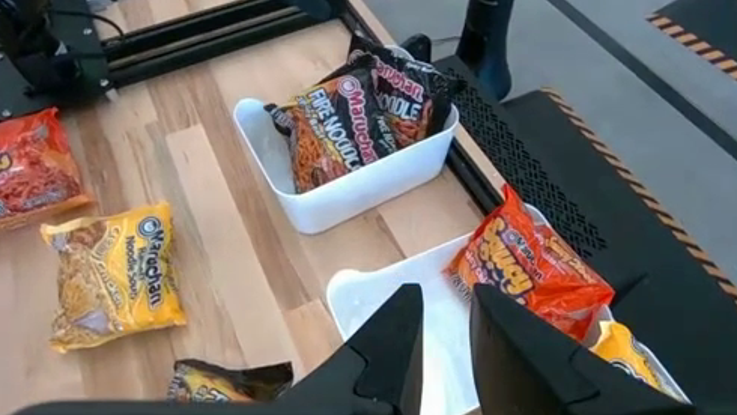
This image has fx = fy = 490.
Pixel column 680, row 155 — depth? About 1618 millimeters.
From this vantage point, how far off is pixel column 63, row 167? Roughly 531 millimeters.
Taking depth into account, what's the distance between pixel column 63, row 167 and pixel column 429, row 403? Best guess: 445 millimeters.
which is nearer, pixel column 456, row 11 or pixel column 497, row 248 Pretty sure it's pixel column 497, row 248.
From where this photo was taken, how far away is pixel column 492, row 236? Estimated at 406 millimeters.
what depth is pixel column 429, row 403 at About 407 millimeters.
